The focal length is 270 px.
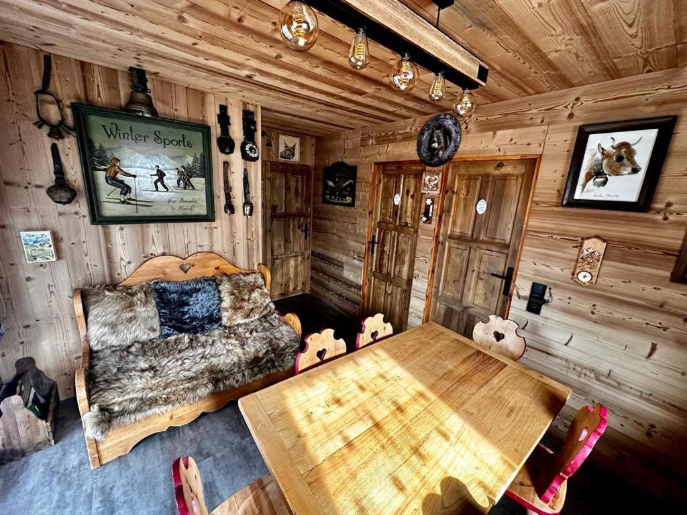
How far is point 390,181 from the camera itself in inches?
121

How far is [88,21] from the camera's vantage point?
4.33 feet

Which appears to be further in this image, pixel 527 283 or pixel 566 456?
pixel 527 283

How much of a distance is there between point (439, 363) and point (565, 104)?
1879 millimetres

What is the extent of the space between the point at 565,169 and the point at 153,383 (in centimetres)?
303

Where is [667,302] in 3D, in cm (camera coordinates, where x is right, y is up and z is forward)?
(183, -26, 154)

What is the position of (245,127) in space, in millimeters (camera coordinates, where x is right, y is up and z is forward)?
(-923, 1219, 2557)

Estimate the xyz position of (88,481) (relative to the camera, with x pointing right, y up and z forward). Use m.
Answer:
(-1.44, -1.27, 1.54)

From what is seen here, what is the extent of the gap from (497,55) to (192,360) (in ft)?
8.72

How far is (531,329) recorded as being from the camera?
206cm

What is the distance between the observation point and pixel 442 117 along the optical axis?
2.41 m

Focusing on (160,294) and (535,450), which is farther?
(160,294)

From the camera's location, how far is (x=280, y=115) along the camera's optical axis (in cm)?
286

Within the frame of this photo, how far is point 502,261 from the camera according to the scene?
2.26 metres

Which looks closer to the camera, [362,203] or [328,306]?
[362,203]

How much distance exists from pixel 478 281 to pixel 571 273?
681mm

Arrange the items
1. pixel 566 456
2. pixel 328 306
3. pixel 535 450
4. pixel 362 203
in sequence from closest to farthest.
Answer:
1. pixel 566 456
2. pixel 535 450
3. pixel 362 203
4. pixel 328 306

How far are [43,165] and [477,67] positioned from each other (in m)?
2.69

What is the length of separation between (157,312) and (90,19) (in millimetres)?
1816

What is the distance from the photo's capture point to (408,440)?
1.06 metres

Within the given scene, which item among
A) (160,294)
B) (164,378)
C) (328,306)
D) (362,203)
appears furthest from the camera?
(328,306)

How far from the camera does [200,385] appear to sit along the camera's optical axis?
1804 mm

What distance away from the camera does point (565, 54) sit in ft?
4.52
